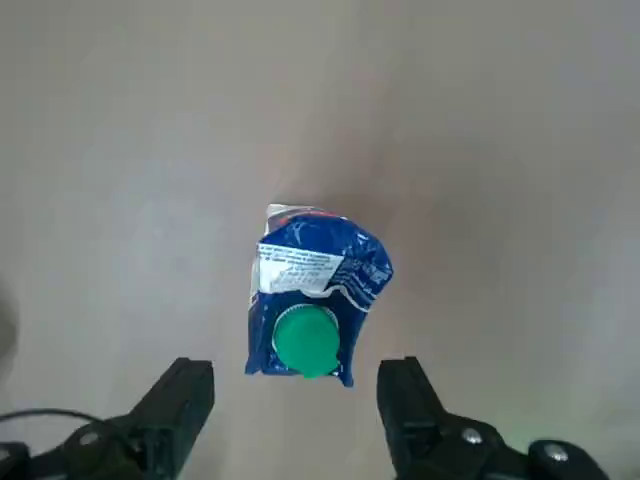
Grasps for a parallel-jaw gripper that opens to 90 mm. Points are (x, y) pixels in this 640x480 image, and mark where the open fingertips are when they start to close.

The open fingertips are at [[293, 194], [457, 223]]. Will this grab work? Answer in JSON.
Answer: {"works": false, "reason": "slips"}

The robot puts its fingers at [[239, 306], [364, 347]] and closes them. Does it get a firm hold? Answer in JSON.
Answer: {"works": true}

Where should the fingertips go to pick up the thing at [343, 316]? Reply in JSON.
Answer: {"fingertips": [[240, 285], [379, 303]]}

